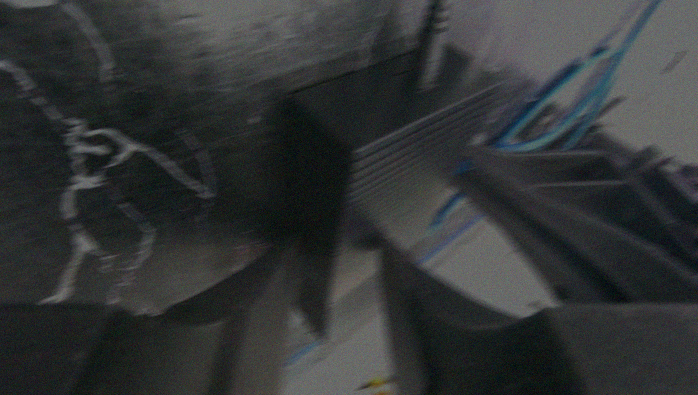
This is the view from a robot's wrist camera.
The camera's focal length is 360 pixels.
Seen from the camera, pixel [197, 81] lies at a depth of 7.9 cm.
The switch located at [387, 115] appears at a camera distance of 9.6 cm.
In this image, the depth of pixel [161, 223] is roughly 9.9 cm.
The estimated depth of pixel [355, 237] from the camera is 12.4 cm.
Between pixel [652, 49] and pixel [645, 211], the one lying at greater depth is pixel [652, 49].
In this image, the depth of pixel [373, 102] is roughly 9.8 cm.
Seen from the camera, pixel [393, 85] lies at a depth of 10.4 cm.
